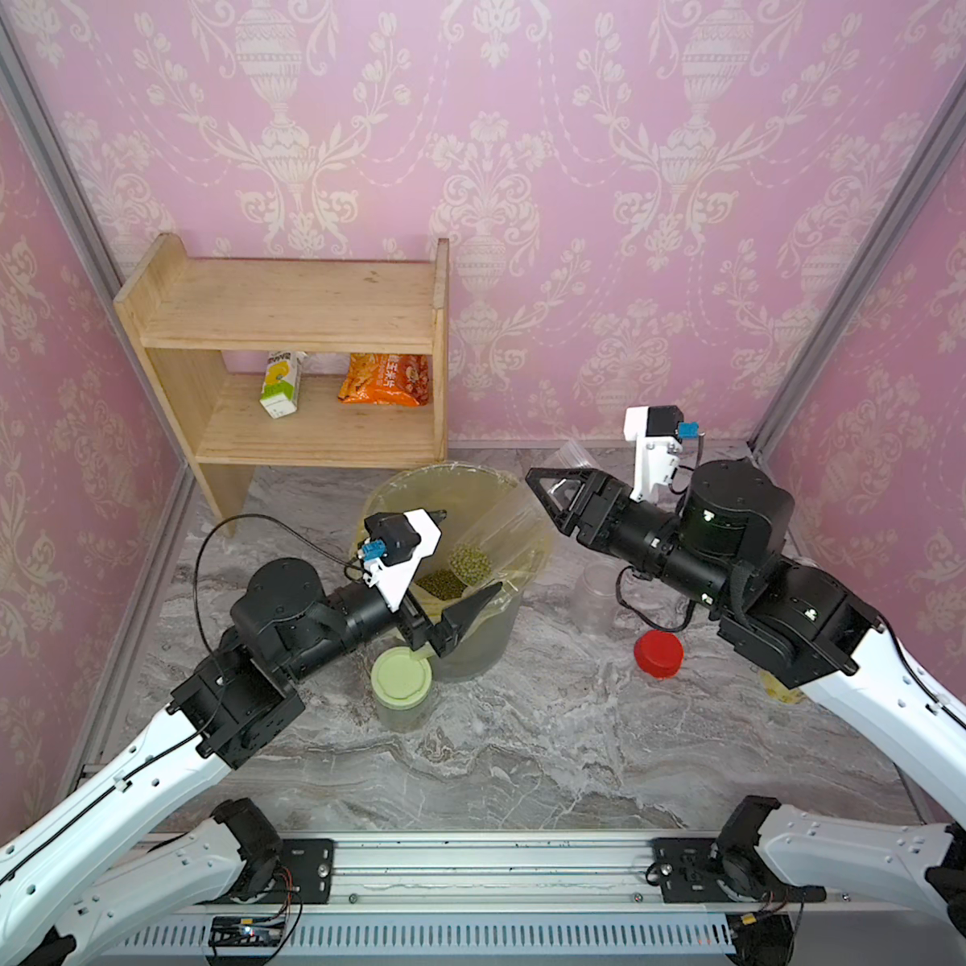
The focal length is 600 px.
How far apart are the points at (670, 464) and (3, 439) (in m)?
0.795
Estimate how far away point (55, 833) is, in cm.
42.2
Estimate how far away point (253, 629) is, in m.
0.442
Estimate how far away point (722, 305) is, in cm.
101.6
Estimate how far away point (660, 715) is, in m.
0.882
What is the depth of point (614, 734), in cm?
86.5
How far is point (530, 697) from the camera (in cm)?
90.1
